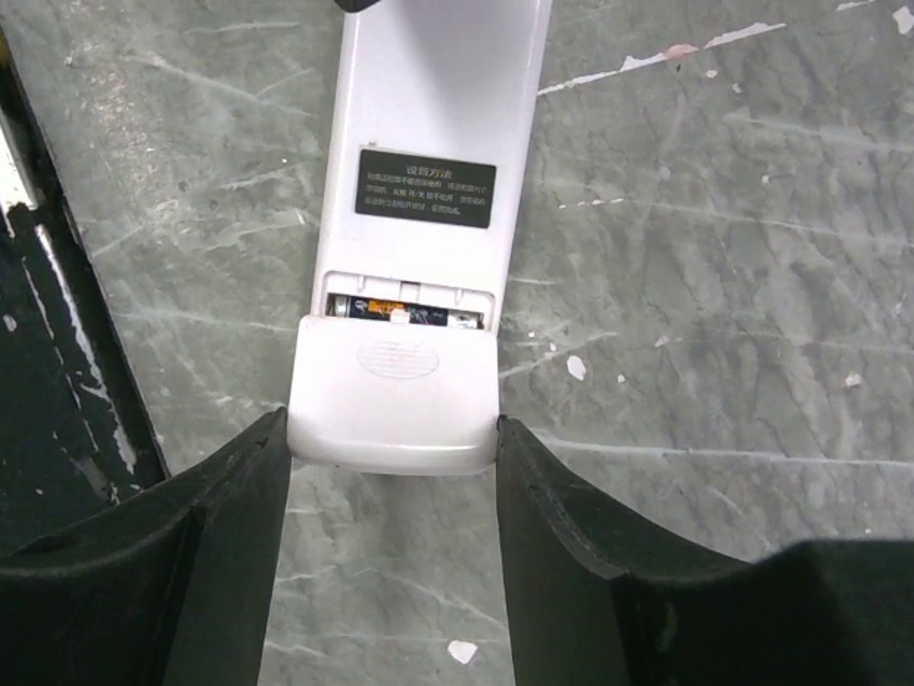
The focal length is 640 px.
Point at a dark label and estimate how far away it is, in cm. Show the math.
Location: (412, 187)
Edges: (357, 181), (492, 196)
Size in the image = sqrt((492 - 357)**2 + (196 - 181)**2) = 136 px
Physical size ~ 3.7 cm
Distance from the camera = focal length * physical size / size in the image = 640 * 3.7 / 136 = 17.4 cm
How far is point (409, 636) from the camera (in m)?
0.219
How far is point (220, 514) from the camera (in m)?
0.090
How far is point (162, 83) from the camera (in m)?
0.180
